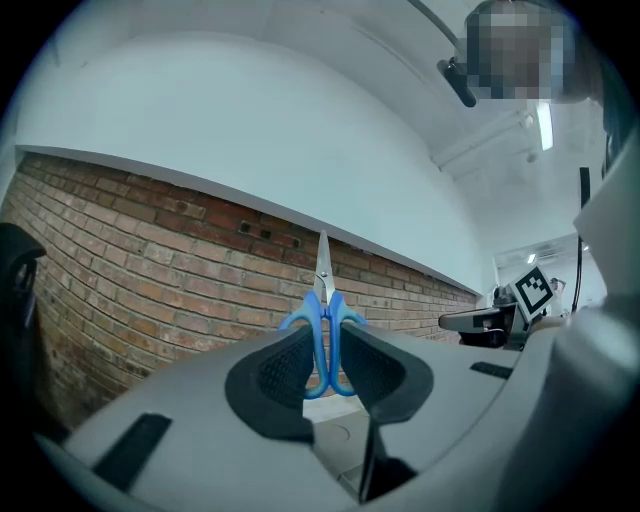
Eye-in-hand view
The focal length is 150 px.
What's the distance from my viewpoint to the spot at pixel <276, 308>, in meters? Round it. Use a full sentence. Measured from the camera, the spot at pixel <276, 308> is 0.50 meters away.
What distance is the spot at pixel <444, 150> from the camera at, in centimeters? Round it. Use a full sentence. From where the picture was taken, the spot at pixel <444, 150> is about 123 centimeters away.
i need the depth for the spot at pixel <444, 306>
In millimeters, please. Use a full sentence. The camera is separated from the spot at pixel <444, 306> by 1100 millimeters.
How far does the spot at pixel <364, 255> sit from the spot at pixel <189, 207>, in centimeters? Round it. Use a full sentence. The spot at pixel <189, 207> and the spot at pixel <364, 255> are 77 centimeters apart.
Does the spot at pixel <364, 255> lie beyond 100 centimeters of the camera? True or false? False.
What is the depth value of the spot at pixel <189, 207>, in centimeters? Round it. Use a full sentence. The camera is separated from the spot at pixel <189, 207> by 42 centimeters.
